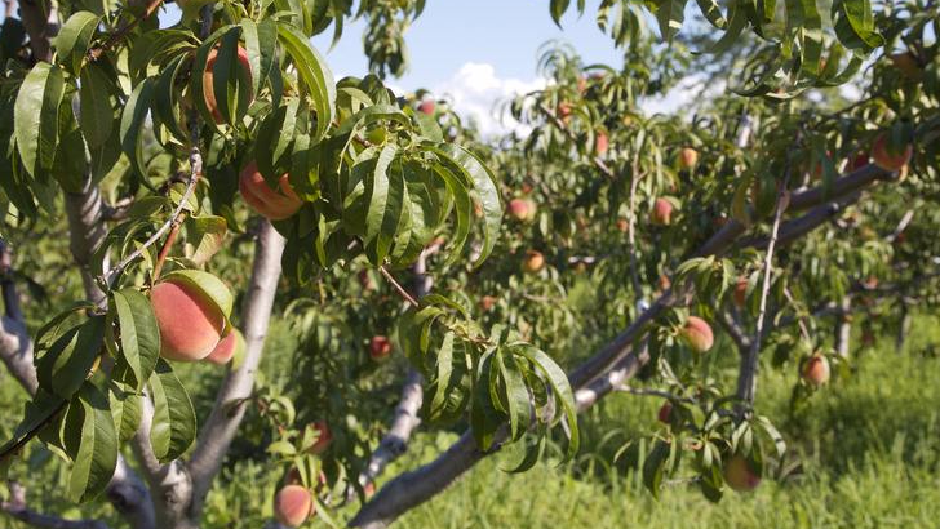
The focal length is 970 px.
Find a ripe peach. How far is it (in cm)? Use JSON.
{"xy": [185, 320], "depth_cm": 71.6}
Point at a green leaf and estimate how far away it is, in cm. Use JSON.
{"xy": [480, 194], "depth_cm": 76.5}
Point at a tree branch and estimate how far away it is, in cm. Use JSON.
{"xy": [247, 367], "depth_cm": 139.7}
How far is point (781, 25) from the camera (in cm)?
72.6
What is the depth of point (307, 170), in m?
0.699
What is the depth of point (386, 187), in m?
0.684
